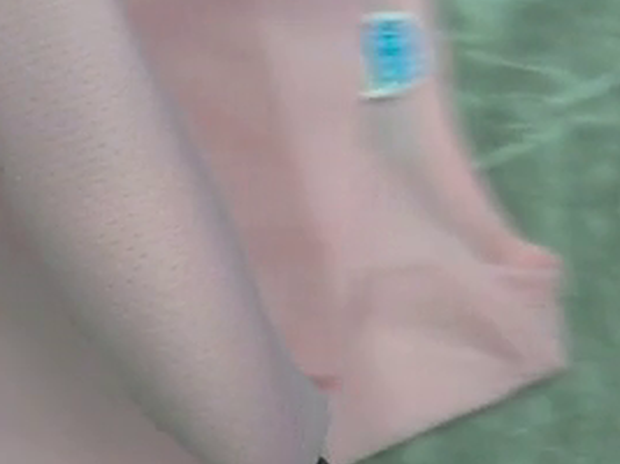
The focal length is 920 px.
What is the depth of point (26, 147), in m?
0.130
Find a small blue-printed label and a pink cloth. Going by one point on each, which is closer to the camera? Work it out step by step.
Small blue-printed label: at (393, 40), depth ≈ 28.6 cm
Pink cloth: at (3, 87), depth ≈ 12.8 cm
Comparison: 12.8 < 28.6
Answer: pink cloth
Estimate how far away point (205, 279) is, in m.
0.134
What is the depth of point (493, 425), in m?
0.312
